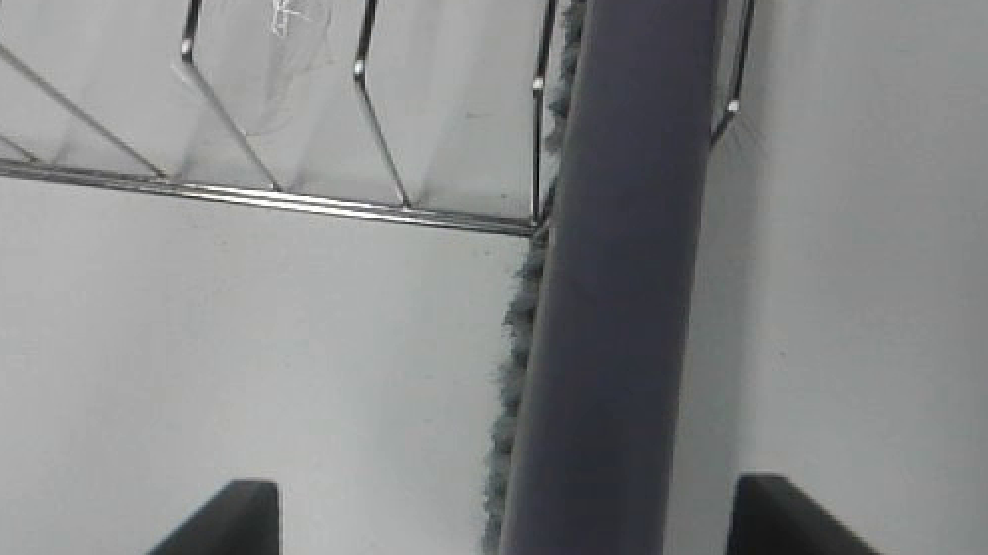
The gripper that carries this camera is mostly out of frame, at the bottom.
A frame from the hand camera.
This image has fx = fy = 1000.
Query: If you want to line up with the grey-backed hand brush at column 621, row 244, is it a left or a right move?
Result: Right for the grey-backed hand brush at column 621, row 244.
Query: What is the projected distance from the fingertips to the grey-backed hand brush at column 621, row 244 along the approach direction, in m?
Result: 0.093 m or so.
